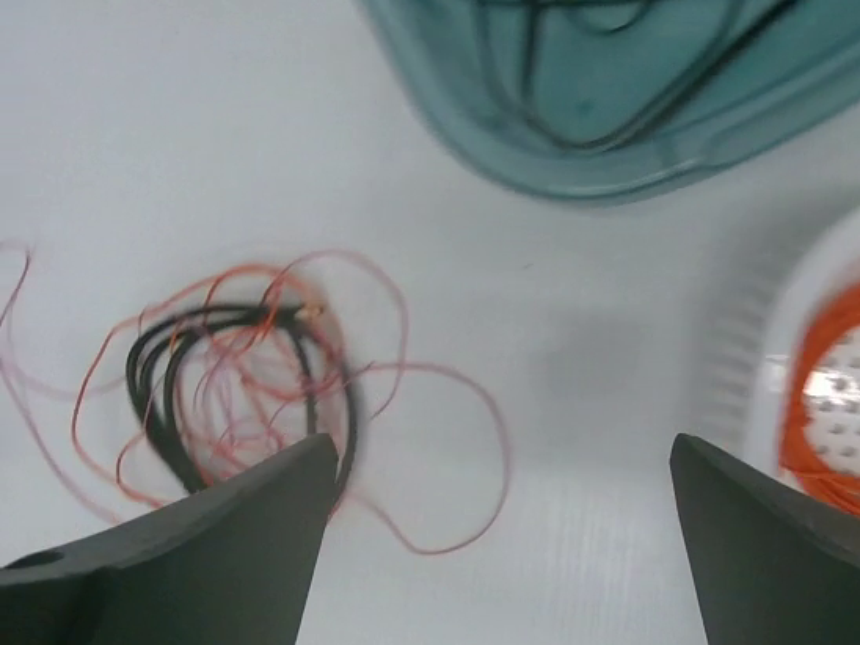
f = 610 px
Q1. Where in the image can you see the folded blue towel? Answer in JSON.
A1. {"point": null}

Q2. Point to the white basket. Answer in JSON.
A2. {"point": [772, 336]}

